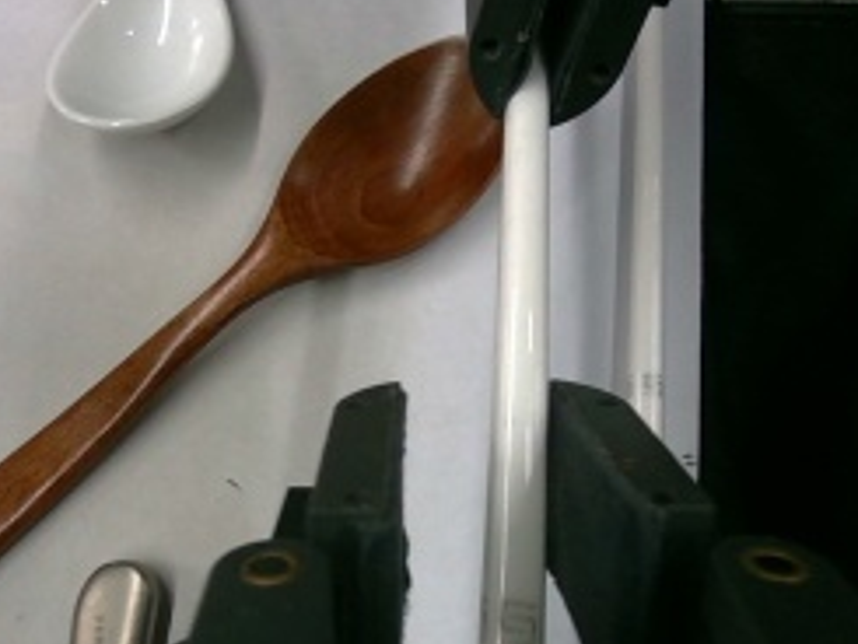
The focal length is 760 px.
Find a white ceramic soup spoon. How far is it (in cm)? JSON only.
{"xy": [141, 43], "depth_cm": 18.2}
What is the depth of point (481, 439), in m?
0.169
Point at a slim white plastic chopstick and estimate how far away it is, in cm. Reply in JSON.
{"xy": [520, 407], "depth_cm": 9.1}
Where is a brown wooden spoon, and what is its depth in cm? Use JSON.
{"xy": [250, 288], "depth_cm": 16.8}
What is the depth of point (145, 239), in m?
0.184
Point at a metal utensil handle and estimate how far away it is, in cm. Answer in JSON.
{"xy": [113, 614], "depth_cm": 15.8}
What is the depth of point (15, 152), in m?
0.191
